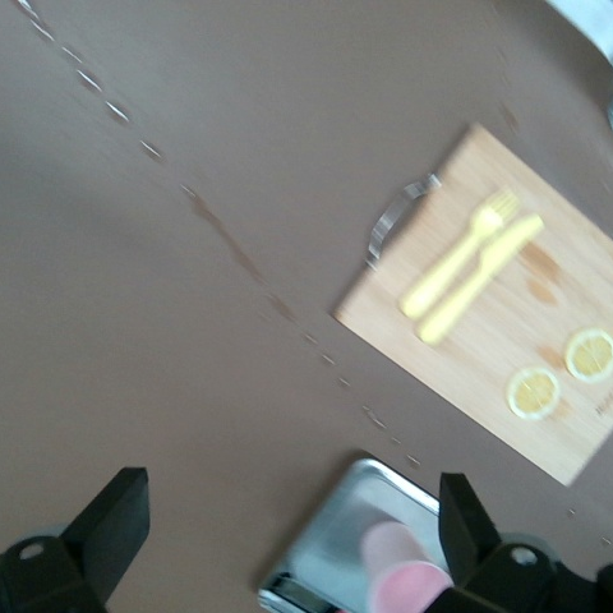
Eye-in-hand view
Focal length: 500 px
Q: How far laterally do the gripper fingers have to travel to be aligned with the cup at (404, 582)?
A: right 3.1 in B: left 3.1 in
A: A
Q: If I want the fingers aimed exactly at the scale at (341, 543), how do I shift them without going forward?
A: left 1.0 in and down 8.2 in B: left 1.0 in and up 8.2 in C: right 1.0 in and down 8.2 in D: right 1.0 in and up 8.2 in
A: C
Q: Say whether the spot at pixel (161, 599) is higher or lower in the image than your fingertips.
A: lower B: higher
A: A
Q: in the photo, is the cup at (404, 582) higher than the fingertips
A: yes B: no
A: B
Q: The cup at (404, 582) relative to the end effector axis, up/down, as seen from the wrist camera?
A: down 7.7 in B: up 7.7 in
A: A
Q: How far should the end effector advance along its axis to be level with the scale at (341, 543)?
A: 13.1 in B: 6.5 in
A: A
